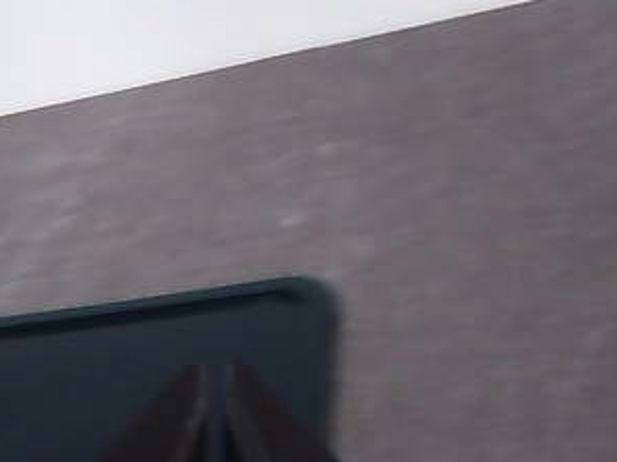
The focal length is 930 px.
Question: Quick one: depth of the spot at 299,440? [mm] Answer in JSON.
Answer: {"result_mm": 99}

Question: Which lies at the greater depth: the spot at 468,152 or the spot at 454,365? Answer in JSON.
Answer: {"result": "spot at 468,152"}

Question: For the spot at 301,382 and the spot at 266,46, which is farther from the camera? Answer in JSON.
Answer: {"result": "spot at 266,46"}

